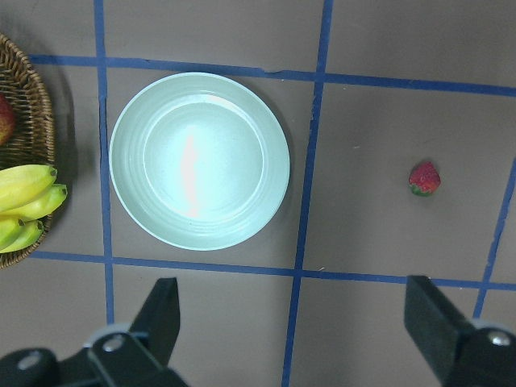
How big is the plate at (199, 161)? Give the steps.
Actual size: about 19.6 cm
Edges: (110, 161), (289, 161)
Apparent size = 289 - 110 = 179 px
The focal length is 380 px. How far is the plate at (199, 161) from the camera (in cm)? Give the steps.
Distance from the camera = focal length * actual size / apparent size = 380 * 19.6 / 179 = 41.6 cm
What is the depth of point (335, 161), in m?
0.435
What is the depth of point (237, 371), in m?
0.514
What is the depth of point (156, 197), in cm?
43.7
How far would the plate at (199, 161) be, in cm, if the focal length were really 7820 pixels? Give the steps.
Distance from the camera = focal length * actual size / apparent size = 7820 * 19.6 / 179 = 856.3 cm
